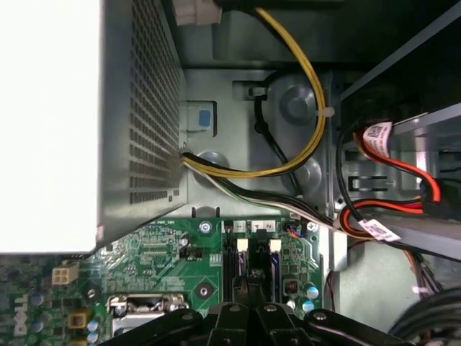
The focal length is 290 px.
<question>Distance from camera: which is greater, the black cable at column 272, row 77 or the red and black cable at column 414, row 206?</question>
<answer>the black cable</answer>
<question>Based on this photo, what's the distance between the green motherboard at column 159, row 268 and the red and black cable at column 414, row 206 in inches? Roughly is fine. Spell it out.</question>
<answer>six inches</answer>
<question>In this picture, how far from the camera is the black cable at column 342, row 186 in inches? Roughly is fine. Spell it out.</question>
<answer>six inches</answer>
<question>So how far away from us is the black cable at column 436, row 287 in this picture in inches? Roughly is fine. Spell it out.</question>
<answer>six inches</answer>
